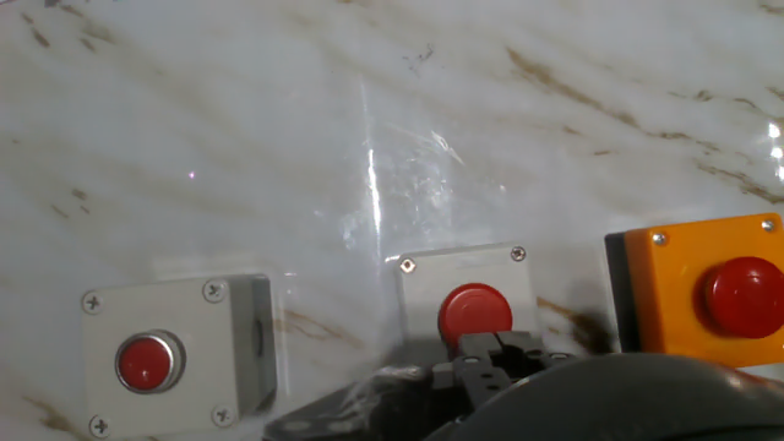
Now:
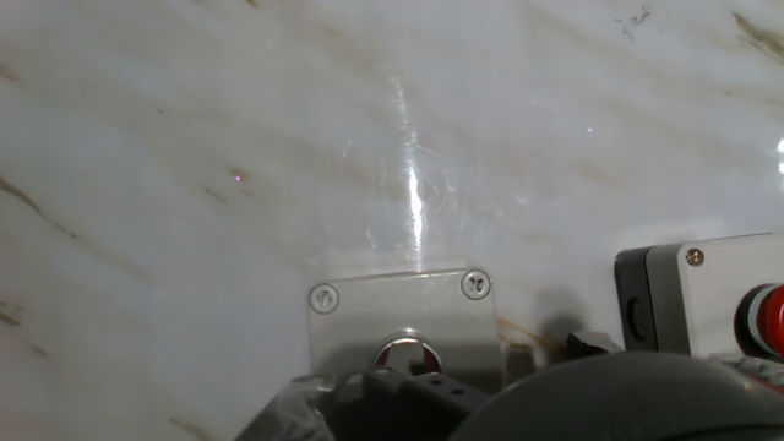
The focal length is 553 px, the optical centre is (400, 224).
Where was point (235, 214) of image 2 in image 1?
[75, 228]
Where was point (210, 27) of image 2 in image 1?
[56, 69]
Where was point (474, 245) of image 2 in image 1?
[277, 253]
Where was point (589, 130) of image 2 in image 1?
[378, 154]
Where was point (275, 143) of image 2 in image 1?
[108, 167]
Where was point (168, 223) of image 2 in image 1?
[20, 235]
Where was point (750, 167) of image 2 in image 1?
[516, 185]
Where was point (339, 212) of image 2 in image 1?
[163, 225]
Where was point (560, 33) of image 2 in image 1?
[355, 70]
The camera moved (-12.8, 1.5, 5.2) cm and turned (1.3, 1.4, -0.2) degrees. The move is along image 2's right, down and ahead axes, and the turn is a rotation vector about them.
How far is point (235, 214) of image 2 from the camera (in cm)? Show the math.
Same point in image 1: (75, 228)
Lens distortion: small
Without the rotation = (75, 228) rotated by (-1.3, -1.4, 0.2) degrees = (56, 240)
Disparity in x = 56 - 235 = -179 px
Pixels from centre = 56 - 400 = -344 px
Depth = (focal length * move right - pixels from centre * move ahead) / disparity = (553 * (-12.8) - (-344) * 5.2) / (-179) = (-7078.4 - (-1788.8)) / (-179) = -5289.6 / (-179) = 29.6 cm
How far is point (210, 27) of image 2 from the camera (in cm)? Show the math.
Same point in image 1: (56, 69)
Lens distortion: small
Without the rotation = (56, 69) rotated by (-1.3, -1.4, 0.2) degrees = (40, 79)
Disparity in x = 40 - 210 = -170 px
Pixels from centre = 40 - 400 = -360 px
Depth = (focal length * move right - pixels from centre * move ahead) / disparity = (553 * (-12.8) - (-360) * 5.2) / (-170) = (-7078.4 - (-1872)) / (-170) = -5206.4 / (-170) = 30.6 cm
